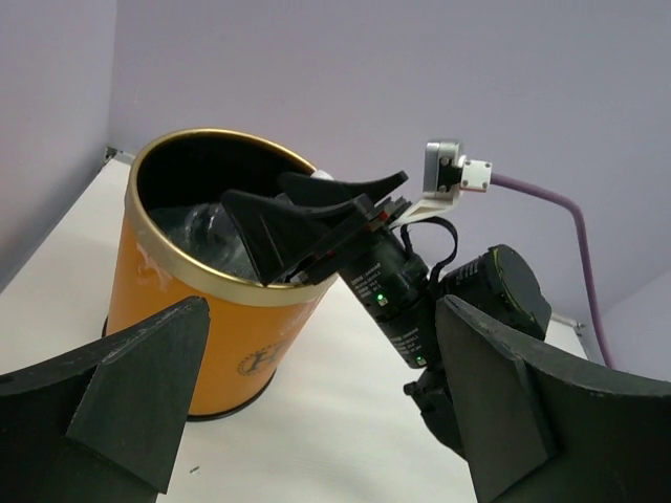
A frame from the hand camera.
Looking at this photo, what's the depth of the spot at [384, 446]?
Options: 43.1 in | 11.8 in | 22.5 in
22.5 in
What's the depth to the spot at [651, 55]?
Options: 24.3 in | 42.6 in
24.3 in
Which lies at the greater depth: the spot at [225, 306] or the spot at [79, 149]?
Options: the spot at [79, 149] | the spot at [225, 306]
the spot at [79, 149]
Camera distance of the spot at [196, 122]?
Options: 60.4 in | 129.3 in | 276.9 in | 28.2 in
28.2 in
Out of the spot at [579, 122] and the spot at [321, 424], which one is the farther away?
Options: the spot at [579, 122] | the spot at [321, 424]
the spot at [579, 122]
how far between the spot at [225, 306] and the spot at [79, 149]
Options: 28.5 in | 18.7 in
18.7 in
